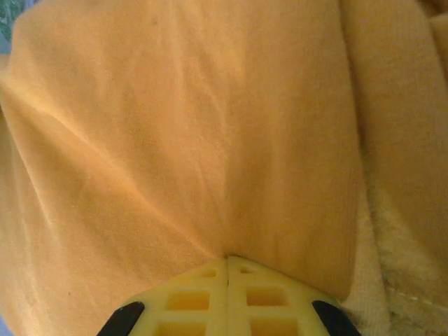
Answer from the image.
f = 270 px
Distance the end effector must still advance to come level with the cloth located at (211, 126) in millimeters? Reply in plain English.
=> Roughly 14 mm ahead of the tips.
Follow the gripper's pointing line: does it get within 20 mm of the cloth located at (211, 126)?
=> No.
